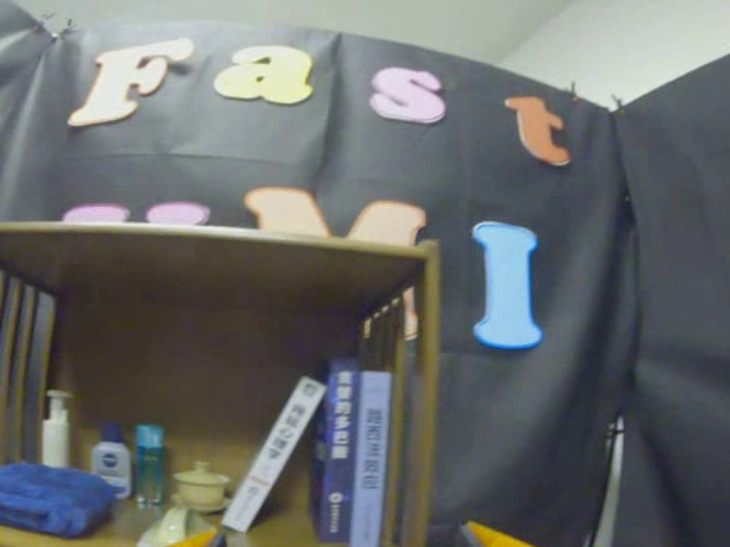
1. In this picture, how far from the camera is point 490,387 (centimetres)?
84.8
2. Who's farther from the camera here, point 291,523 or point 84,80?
point 84,80
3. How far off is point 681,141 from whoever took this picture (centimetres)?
96.1
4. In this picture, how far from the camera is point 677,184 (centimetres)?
96.3
